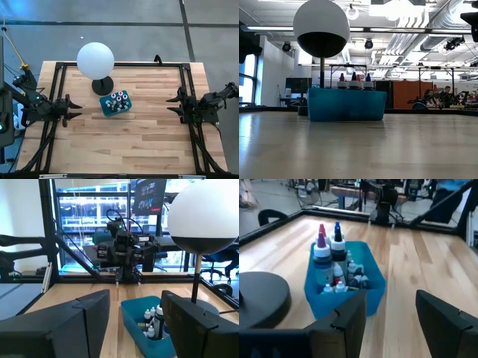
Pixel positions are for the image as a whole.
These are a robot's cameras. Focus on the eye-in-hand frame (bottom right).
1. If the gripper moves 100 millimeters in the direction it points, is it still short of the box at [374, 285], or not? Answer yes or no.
Yes.
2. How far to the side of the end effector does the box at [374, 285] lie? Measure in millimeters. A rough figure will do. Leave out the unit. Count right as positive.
-21
